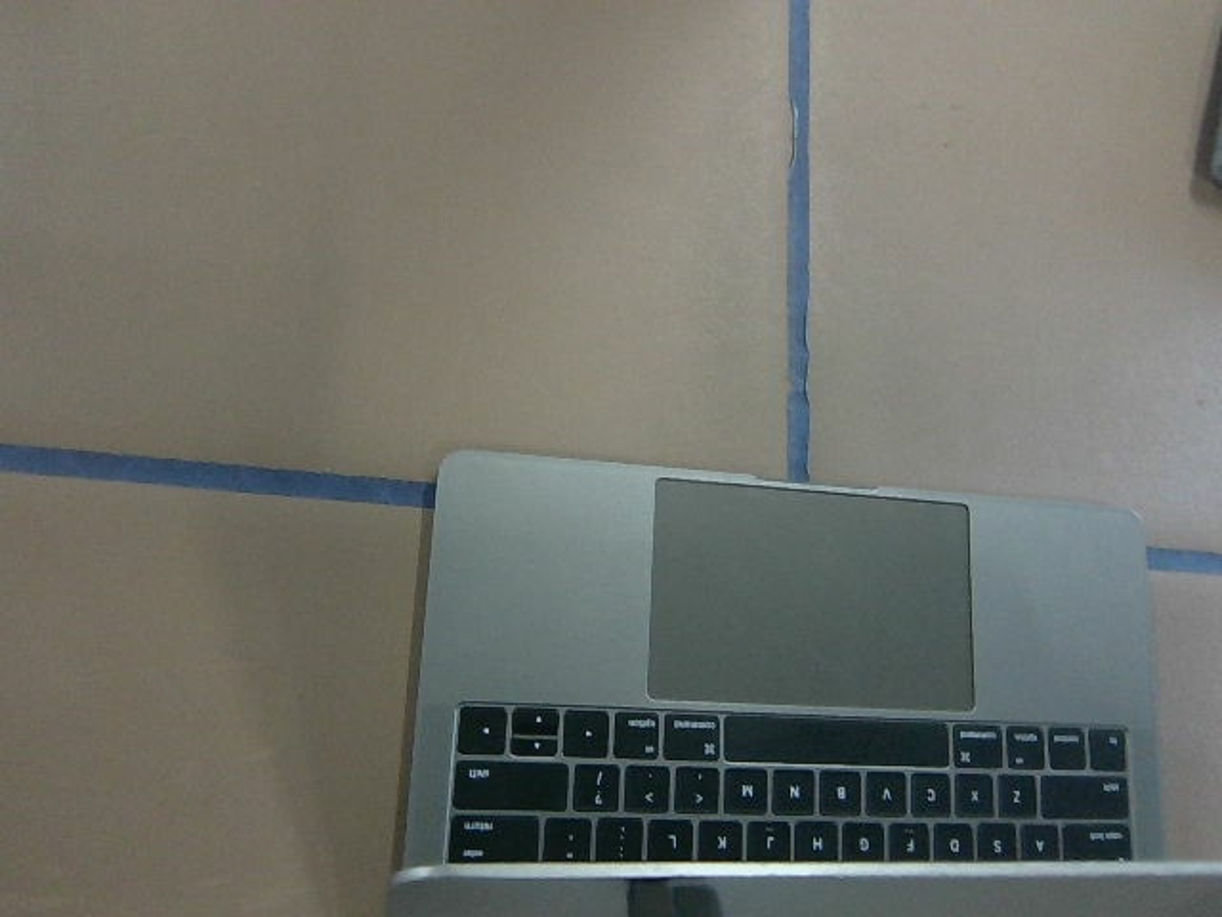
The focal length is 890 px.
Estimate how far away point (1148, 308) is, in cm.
42.5
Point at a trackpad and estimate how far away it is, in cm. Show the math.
Position in the image: (812, 593)
Endpoints: (652, 589), (971, 603)
Span in pixels = sqrt((971 - 652)**2 + (603 - 589)**2) = 319 px
Real span ~ 13.6 cm
Distance from the camera = focal length * real span / span in pixels = 890 * 13.6 / 319 = 37.9 cm
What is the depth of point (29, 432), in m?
0.320
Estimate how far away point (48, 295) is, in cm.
33.0
